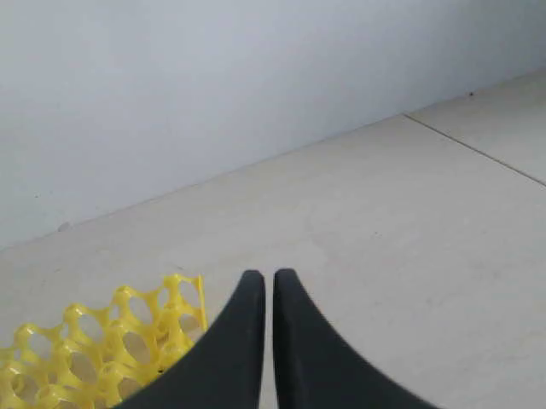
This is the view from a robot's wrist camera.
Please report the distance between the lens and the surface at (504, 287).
The surface at (504, 287) sits about 35.4 centimetres away.
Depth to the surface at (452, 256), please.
I'd estimate 40.1 centimetres.
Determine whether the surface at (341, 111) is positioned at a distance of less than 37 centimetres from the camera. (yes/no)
No.
